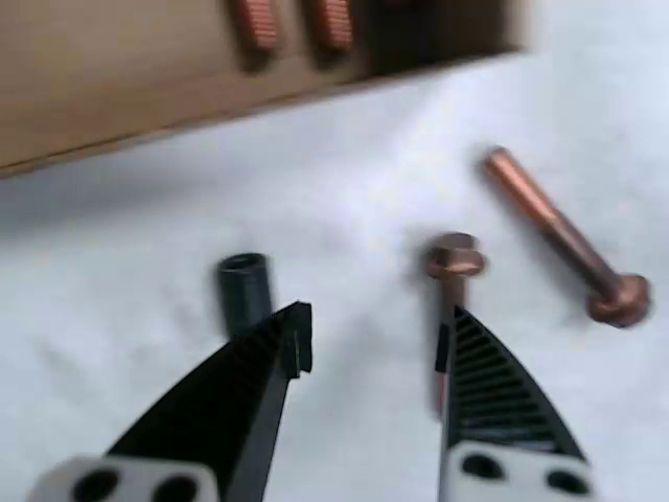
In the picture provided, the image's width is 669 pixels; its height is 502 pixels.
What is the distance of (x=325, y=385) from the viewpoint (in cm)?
17.6

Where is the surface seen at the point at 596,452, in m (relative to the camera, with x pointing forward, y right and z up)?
(0.187, 0.104, -0.080)

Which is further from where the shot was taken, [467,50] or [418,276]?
[418,276]

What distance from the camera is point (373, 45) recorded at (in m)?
0.134

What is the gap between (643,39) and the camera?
0.136m

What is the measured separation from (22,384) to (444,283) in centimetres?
15.7

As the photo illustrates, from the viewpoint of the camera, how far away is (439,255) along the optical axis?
14.8 centimetres

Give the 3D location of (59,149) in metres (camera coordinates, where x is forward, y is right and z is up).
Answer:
(0.144, -0.084, 0.031)

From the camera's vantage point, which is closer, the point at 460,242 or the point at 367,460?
the point at 460,242

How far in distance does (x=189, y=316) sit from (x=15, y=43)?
9.7 centimetres

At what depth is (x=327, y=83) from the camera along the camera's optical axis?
137mm

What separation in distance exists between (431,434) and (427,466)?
16 mm

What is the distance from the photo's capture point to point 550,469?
2.89 inches

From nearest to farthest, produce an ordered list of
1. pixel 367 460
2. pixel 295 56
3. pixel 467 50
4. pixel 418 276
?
pixel 467 50 < pixel 295 56 < pixel 418 276 < pixel 367 460

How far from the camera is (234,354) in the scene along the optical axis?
110mm

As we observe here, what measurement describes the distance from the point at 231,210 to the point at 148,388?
0.251 feet

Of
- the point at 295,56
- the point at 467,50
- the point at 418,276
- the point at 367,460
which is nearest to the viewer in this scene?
the point at 467,50

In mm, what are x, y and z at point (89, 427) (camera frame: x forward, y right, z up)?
(181, -94, -67)

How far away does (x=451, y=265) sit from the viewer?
14.6 cm

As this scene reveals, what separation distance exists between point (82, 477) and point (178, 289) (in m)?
0.095

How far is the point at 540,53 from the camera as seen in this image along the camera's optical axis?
13.8cm

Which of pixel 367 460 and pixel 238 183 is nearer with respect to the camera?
pixel 238 183

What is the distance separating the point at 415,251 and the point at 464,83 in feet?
0.178
